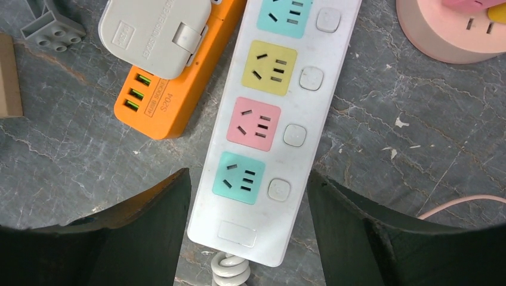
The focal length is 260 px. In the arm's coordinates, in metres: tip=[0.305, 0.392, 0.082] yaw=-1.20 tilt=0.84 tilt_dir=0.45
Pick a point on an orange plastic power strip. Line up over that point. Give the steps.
Orange plastic power strip: at (157, 100)
Going straight down, the gripper lands at: (255, 163)
Offset right in the image ≈ -0.074 m
Offset up in the image ≈ 0.047 m
Image right, in the arm's axes = (cos(yaw), sin(yaw)) = (cos(-1.20), sin(-1.20)) = (0.362, -0.932)
Image up, in the arm's axes = (-sin(yaw), cos(yaw)) = (0.932, 0.362)
Move = offset right · image right + offset up · image up = -0.074 · (0.362, -0.932) + 0.047 · (0.932, 0.362) = (0.017, 0.086) m
Target = tip + move = (0.305, 0.392) + (0.017, 0.086) = (0.322, 0.478) m
Distance to move = √(0.017² + 0.086²) = 0.088 m
Lined up before the move (within 0.02 m)? 0.088 ≥ 0.02, so no
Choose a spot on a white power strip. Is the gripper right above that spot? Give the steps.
White power strip: at (296, 32)
Going straight down, the gripper lands at: (255, 163)
Offset right in the image ≈ 0.030 m
Offset up in the image ≈ 0.094 m
Image right, in the arm's axes = (cos(yaw), sin(yaw)) = (cos(-1.20), sin(-1.20)) = (0.362, -0.932)
Image up, in the arm's axes = (-sin(yaw), cos(yaw)) = (0.932, 0.362)
Move = offset right · image right + offset up · image up = 0.030 · (0.362, -0.932) + 0.094 · (0.932, 0.362) = (0.098, 0.006) m
Target = tip + move = (0.305, 0.392) + (0.098, 0.006) = (0.403, 0.398) m
Distance to move = √(0.098² + 0.006²) = 0.098 m
Lined up (within 0.02 m)? 0.098 ≥ 0.02, so no
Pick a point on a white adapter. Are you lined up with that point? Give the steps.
White adapter: at (150, 30)
Going straight down, the gripper lands at: (255, 163)
Offset right in the image ≈ -0.063 m
Offset up in the image ≈ 0.087 m
Image right, in the arm's axes = (cos(yaw), sin(yaw)) = (cos(-1.20), sin(-1.20)) = (0.362, -0.932)
Image up, in the arm's axes = (-sin(yaw), cos(yaw)) = (0.932, 0.362)
Move = offset right · image right + offset up · image up = -0.063 · (0.362, -0.932) + 0.087 · (0.932, 0.362) = (0.058, 0.090) m
Target = tip + move = (0.305, 0.392) + (0.058, 0.090) = (0.363, 0.482) m
Distance to move = √(0.058² + 0.090²) = 0.107 m
Lined up (within 0.02 m)? 0.107 ≥ 0.02, so no
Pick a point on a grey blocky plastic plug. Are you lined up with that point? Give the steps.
Grey blocky plastic plug: at (53, 31)
Going straight down, the gripper lands at: (255, 163)
Offset right in the image ≈ -0.161 m
Offset up in the image ≈ 0.104 m
Image right, in the arm's axes = (cos(yaw), sin(yaw)) = (cos(-1.20), sin(-1.20)) = (0.362, -0.932)
Image up, in the arm's axes = (-sin(yaw), cos(yaw)) = (0.932, 0.362)
Move = offset right · image right + offset up · image up = -0.161 · (0.362, -0.932) + 0.104 · (0.932, 0.362) = (0.039, 0.188) m
Target = tip + move = (0.305, 0.392) + (0.039, 0.188) = (0.344, 0.580) m
Distance to move = √(0.039² + 0.188²) = 0.192 m
Lined up (within 0.02 m)? 0.192 ≥ 0.02, so no
